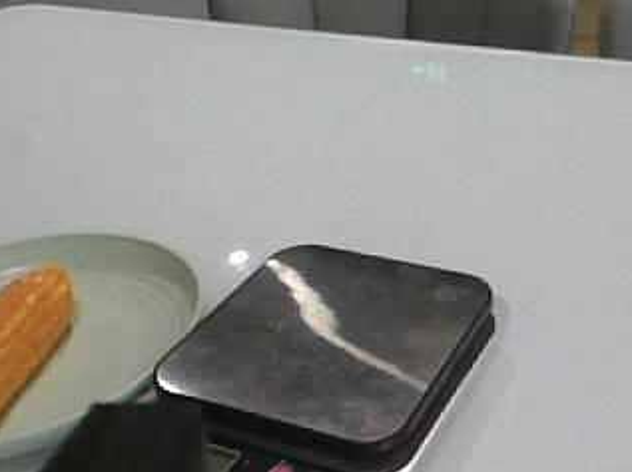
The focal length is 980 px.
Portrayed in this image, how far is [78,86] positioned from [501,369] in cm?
60.0

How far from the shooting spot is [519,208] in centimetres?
68.0

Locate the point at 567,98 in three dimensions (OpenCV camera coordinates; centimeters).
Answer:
(22.0, -12.1, 84.2)

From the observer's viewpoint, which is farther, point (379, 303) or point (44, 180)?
point (44, 180)

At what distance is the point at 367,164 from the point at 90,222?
0.21m

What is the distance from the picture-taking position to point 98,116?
90.7cm

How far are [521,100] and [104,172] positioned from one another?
35.5cm

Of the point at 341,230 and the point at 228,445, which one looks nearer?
the point at 228,445

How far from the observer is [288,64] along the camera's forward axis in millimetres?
983

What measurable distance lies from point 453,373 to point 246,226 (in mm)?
260

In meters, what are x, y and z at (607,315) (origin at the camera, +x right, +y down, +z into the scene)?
(0.169, 0.047, 0.558)

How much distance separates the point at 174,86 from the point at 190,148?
5.97 inches

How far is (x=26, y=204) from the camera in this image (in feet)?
2.51

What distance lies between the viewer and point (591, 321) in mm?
554

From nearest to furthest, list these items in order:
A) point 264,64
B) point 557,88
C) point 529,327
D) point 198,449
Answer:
point 198,449 → point 529,327 → point 557,88 → point 264,64

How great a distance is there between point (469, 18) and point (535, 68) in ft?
1.12

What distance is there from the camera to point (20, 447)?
1.593 ft

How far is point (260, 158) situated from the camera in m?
0.80

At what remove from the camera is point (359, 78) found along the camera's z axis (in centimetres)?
93.2

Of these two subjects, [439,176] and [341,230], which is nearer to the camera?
[341,230]

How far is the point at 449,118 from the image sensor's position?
83.2 centimetres

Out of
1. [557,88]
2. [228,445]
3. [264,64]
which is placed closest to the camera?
[228,445]

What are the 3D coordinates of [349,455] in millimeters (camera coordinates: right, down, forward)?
(15, 96, 438)
